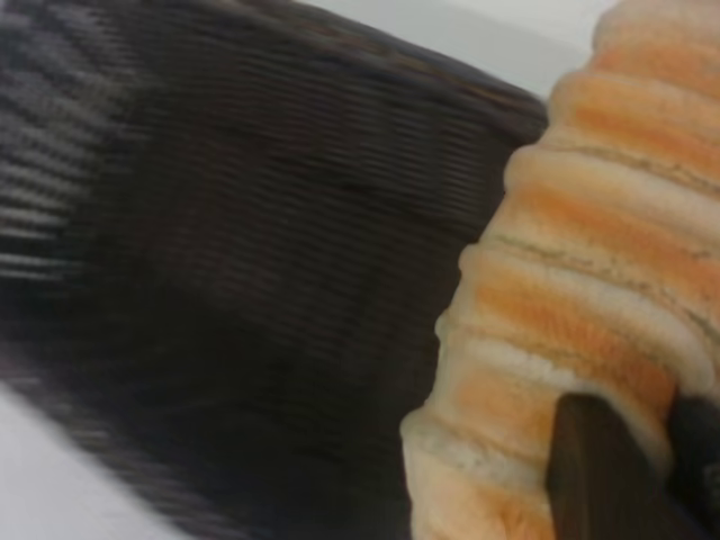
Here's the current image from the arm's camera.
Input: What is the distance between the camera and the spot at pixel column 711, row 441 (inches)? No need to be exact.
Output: 4 inches
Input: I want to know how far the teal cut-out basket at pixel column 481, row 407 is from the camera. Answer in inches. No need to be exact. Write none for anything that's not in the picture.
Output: none
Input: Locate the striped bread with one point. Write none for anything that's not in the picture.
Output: column 585, row 291
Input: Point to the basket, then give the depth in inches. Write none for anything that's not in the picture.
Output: column 248, row 260, 14 inches
